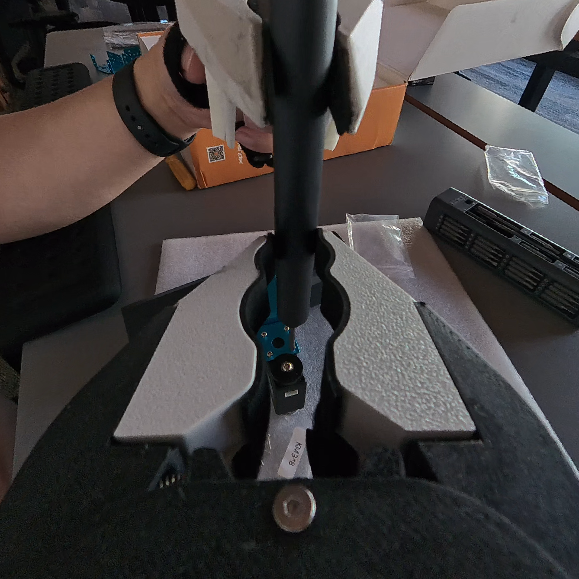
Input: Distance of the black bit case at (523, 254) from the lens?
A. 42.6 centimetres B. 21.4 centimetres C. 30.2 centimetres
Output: C
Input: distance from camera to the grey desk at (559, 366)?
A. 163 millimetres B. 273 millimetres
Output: B
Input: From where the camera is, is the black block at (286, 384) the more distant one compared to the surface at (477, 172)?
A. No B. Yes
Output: A
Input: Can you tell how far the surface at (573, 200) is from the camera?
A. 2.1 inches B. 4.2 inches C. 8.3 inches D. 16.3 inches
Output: D
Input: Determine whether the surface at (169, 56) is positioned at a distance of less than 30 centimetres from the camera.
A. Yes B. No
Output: A
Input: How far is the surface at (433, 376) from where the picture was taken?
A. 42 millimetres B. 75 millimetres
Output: B
